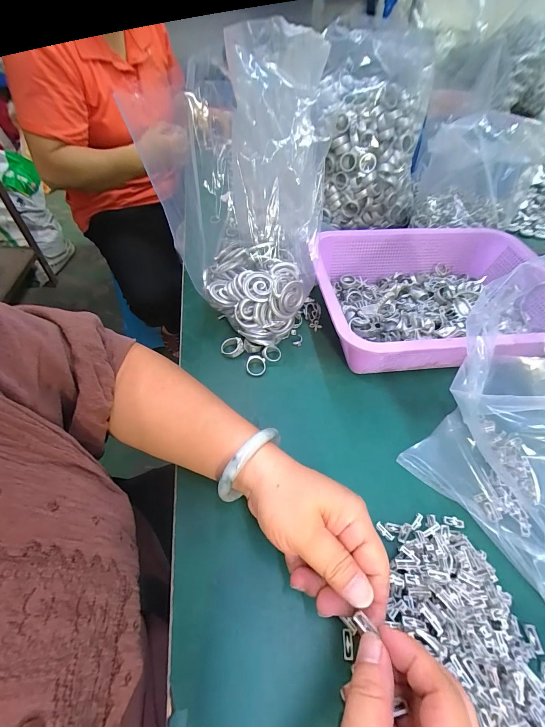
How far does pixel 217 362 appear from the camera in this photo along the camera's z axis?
38.3cm

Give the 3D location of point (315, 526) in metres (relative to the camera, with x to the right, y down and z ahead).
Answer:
(0.027, 0.102, 0.197)

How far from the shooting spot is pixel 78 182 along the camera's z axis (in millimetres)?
683

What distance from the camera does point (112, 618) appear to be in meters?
0.198

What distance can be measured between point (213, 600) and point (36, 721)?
0.381 feet

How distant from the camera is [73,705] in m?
0.155

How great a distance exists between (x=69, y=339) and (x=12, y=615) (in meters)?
0.178

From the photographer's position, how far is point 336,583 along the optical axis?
19.3cm

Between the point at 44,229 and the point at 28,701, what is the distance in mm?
1790

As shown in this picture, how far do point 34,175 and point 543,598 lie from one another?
1.910m

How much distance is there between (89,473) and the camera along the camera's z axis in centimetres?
23.8

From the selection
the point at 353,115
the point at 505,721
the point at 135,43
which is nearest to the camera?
the point at 505,721

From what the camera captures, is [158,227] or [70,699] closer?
[70,699]

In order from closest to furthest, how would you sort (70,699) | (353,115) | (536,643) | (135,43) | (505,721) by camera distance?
(70,699) → (505,721) → (536,643) → (353,115) → (135,43)

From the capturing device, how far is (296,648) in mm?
223

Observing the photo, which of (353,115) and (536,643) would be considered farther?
(353,115)

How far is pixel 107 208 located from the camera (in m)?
0.818

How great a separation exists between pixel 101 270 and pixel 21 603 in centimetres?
173.6

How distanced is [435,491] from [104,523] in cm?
28.1

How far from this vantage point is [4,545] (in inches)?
6.14

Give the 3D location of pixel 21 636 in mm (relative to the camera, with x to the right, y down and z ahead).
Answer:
(-118, 129, 148)

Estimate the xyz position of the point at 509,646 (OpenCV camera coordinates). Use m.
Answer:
(0.163, 0.194, 0.216)
